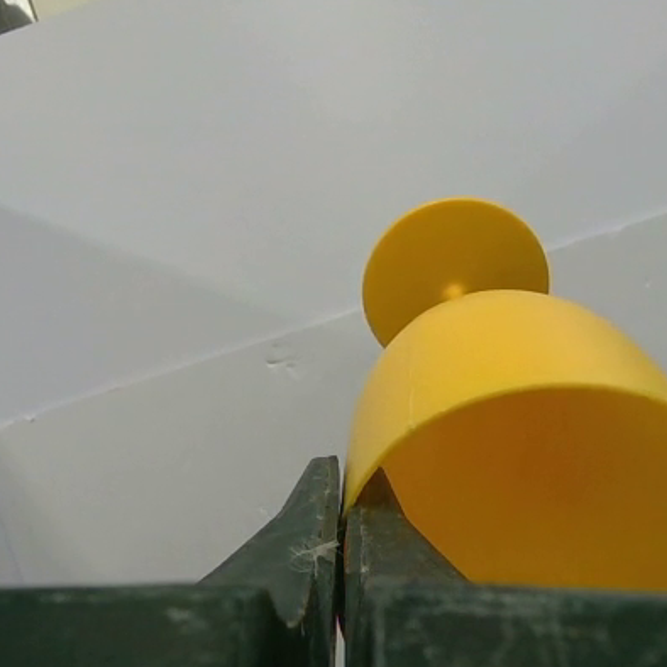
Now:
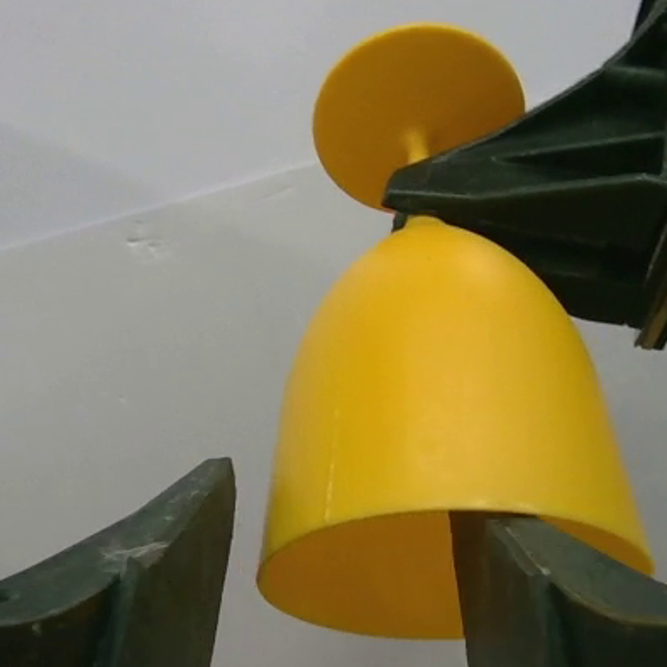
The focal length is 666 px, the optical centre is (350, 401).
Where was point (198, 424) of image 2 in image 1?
hidden
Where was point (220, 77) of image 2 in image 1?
[351, 213]
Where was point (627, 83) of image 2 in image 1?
moved
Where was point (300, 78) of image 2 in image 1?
hidden
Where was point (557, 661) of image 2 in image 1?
on the gripper
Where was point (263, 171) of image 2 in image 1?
hidden
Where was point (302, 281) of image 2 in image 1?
hidden
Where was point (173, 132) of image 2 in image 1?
[309, 265]
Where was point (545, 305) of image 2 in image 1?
moved
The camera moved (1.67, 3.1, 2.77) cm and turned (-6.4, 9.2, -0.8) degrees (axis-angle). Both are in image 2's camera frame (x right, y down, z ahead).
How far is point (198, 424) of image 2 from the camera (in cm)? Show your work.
In image 1: hidden, so can't triangulate
Depth: about 58.8 cm
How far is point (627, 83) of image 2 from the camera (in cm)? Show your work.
In image 1: it moved, so can't triangulate
Depth: about 20.0 cm
